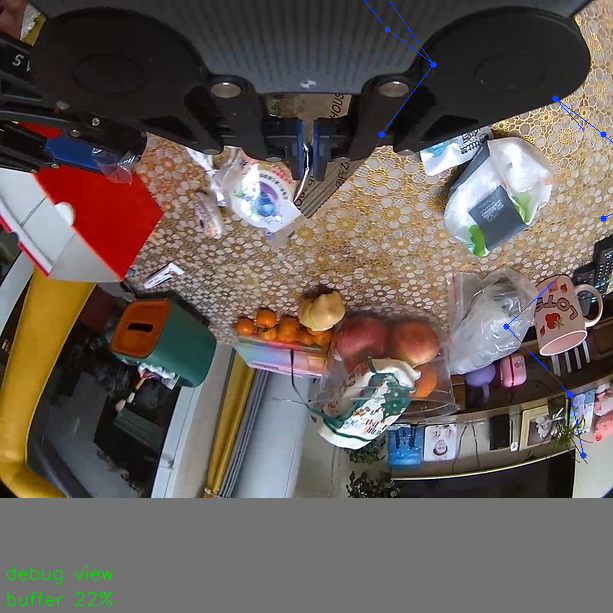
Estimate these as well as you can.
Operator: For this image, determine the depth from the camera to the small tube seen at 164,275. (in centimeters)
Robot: roughly 43.6 cm
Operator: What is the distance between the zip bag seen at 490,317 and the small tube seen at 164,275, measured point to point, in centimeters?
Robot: roughly 48.2 cm
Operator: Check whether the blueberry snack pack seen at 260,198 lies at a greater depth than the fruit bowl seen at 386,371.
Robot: no
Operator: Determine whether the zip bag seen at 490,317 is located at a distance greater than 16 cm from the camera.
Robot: yes
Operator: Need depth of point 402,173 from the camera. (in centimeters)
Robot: roughly 24.5 cm
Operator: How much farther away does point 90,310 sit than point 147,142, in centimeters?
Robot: roughly 168.1 cm
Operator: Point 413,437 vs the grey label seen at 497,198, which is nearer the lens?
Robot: the grey label seen at 497,198
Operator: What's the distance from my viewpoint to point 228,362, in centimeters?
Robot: roughly 159.6 cm
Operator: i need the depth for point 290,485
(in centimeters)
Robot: roughly 116.7 cm
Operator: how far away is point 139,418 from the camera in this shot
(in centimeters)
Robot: roughly 141.8 cm
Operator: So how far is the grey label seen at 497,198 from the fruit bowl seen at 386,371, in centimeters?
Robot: roughly 26.5 cm
